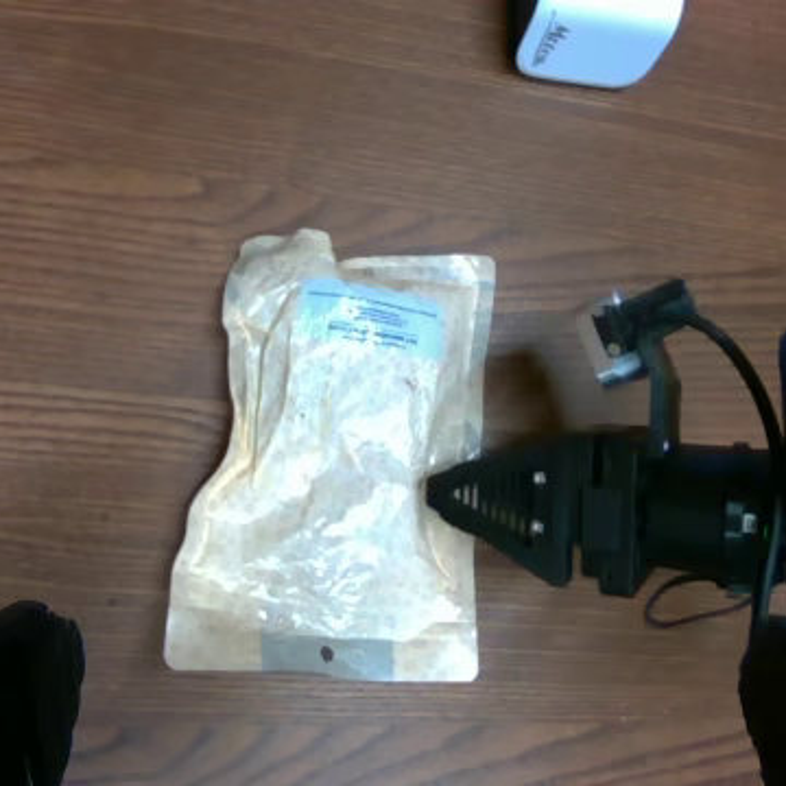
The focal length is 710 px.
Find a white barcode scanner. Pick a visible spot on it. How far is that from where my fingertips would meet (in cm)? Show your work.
Where the fingertips would meet: at (397, 645), depth ≈ 9.5 cm
White barcode scanner: at (588, 42), depth ≈ 41.6 cm
Forward = object depth − fingertip depth = 41.6 − 9.5 = 32.1 cm
Right of the fingertips ≈ 10.9 cm
Down from the fingertips ≈ -24.2 cm
Straight-line distance = √(forward² + right² + down²) = √(32.1² + 10.9² + (-24.2)²) = 41.7 cm
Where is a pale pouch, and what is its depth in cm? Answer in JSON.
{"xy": [322, 586], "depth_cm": 34.6}
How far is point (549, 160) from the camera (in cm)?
44.2
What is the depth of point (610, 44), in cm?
41.8
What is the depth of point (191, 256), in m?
0.381
